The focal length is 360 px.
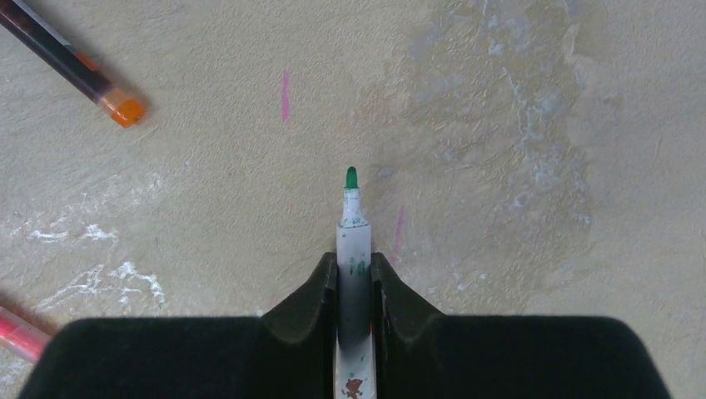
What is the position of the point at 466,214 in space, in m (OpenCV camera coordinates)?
(0.046, 0.004, 0.157)

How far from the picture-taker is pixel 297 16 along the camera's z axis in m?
0.129

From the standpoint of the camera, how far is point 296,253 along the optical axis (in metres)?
0.150

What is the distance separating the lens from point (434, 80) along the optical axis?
0.141 metres

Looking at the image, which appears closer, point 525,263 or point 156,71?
point 156,71

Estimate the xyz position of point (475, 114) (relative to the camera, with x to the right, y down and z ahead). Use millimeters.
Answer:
(47, -37, 147)

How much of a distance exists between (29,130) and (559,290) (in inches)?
8.96

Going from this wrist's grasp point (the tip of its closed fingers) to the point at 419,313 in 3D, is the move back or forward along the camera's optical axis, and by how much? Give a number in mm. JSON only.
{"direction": "back", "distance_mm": 63}

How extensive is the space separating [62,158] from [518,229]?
184 millimetres

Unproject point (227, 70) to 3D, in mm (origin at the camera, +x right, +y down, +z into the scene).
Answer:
(-48, -49, 130)

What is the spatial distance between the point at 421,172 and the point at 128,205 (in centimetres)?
11.5

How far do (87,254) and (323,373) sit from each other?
0.110 meters

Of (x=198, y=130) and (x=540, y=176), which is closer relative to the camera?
(x=198, y=130)

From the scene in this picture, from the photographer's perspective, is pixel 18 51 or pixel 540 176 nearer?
pixel 18 51

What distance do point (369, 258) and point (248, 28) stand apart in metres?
0.093

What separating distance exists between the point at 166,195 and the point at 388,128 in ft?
0.293

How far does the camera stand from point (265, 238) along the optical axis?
0.146m

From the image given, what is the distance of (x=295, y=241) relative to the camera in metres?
0.149

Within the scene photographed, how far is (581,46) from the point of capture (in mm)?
147

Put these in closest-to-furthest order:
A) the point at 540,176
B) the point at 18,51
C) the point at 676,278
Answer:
1. the point at 18,51
2. the point at 540,176
3. the point at 676,278

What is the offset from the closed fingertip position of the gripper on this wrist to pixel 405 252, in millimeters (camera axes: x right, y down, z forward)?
(22, -6, 8)

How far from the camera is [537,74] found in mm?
147

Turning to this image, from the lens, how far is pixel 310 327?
73 millimetres

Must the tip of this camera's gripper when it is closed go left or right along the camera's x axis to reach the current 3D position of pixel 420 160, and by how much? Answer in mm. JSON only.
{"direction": "right", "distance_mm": 27}

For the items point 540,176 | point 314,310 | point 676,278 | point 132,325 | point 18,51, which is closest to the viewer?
point 132,325

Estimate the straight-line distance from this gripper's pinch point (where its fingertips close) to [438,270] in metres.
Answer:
0.039

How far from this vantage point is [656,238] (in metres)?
0.175
